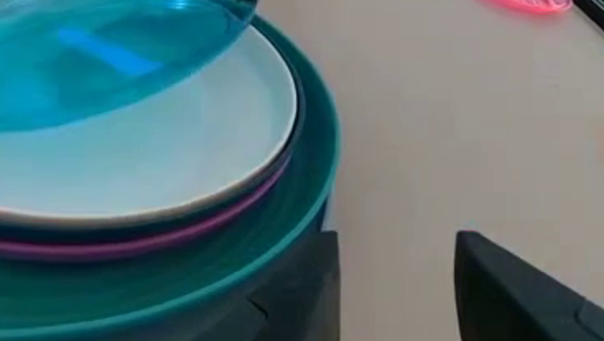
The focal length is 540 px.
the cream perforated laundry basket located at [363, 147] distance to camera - can't see any cream perforated laundry basket
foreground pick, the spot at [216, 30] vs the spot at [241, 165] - the spot at [241, 165]
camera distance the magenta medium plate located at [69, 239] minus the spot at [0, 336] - 2.9 centimeters
